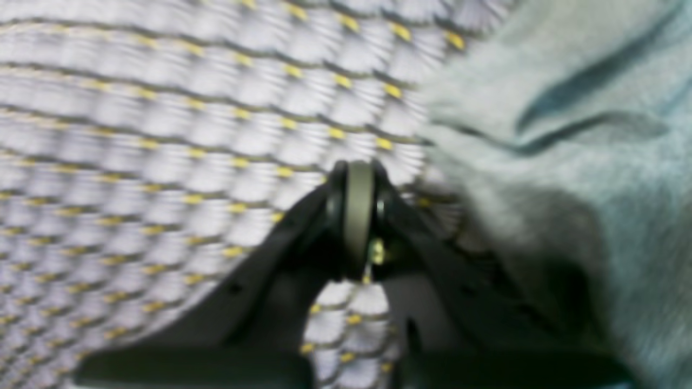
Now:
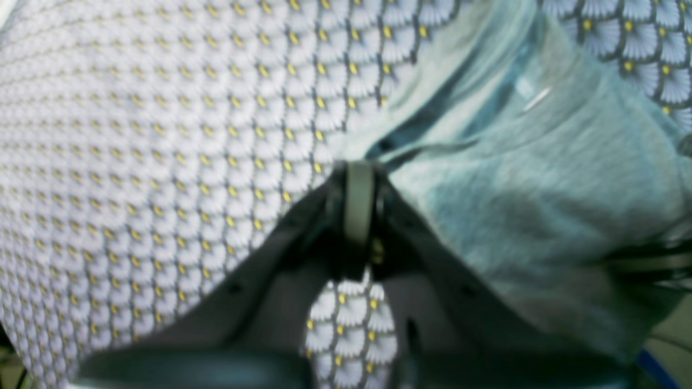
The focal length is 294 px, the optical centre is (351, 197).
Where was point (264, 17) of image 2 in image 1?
out of view
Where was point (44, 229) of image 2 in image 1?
out of view
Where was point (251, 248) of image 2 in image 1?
[240, 243]
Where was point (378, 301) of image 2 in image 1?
hidden
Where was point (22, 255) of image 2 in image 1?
out of view
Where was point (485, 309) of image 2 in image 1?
on the gripper
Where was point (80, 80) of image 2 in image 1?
out of view
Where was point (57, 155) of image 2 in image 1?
out of view
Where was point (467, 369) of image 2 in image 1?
on the gripper
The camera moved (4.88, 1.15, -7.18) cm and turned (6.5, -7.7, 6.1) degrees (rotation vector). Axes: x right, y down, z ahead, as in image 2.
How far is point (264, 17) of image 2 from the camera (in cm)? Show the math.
Same point in image 1: out of view, so can't triangulate
Depth by eye: about 24.3 cm
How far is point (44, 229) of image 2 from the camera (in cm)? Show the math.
Same point in image 1: out of view, so can't triangulate
Depth by eye: about 32.4 cm
